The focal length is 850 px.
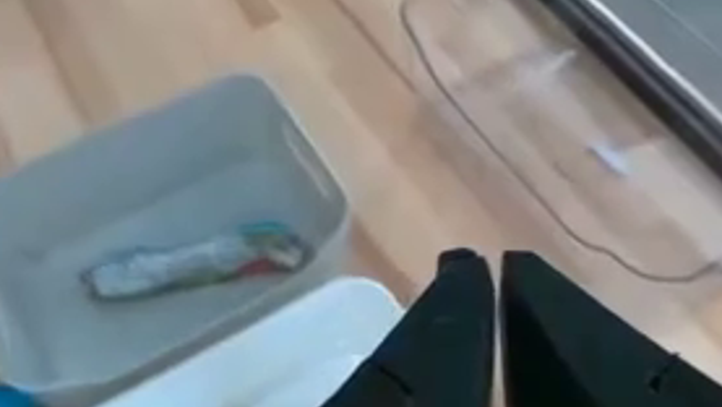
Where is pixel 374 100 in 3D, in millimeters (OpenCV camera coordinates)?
(11, -76, 623)

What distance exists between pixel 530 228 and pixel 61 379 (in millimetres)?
297

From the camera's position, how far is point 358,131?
0.61 metres

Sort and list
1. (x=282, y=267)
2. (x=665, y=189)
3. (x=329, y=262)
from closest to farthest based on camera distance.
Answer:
(x=329, y=262) → (x=282, y=267) → (x=665, y=189)

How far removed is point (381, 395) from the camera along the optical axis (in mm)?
69

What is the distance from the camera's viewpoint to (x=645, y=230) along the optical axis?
55.0 centimetres

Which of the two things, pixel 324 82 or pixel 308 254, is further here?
pixel 324 82

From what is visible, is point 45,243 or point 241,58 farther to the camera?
point 241,58

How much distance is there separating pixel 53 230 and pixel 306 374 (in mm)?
181

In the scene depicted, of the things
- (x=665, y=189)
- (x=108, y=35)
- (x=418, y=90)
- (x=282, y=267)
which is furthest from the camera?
(x=108, y=35)

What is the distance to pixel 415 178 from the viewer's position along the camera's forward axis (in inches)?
22.93

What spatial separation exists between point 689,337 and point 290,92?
1.065ft

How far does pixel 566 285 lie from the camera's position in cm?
9.4

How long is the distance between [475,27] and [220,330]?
0.33m

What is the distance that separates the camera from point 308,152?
0.50 meters

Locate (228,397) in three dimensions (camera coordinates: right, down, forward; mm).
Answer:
(-70, 103, 470)

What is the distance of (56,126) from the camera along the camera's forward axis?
622mm

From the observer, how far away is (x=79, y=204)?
0.54 metres

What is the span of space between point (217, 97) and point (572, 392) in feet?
1.57

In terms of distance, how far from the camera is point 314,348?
47.9cm

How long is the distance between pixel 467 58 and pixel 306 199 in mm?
187

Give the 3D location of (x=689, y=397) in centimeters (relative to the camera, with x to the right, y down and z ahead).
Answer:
(2.6, 1.5, 6.7)

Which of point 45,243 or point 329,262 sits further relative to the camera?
point 45,243
